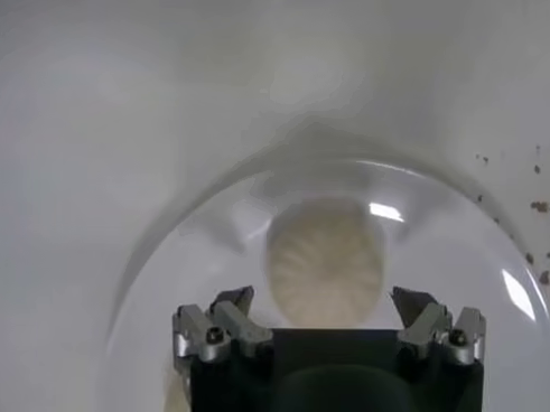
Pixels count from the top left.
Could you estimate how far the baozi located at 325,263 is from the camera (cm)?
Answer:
26.1cm
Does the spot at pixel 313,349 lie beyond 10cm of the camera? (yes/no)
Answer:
yes
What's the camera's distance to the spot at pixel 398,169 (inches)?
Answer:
9.9in
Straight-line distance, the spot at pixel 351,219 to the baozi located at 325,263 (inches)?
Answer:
1.4in
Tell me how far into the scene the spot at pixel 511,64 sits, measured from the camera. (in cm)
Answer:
27.1cm
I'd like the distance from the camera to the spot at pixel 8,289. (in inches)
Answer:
10.6in
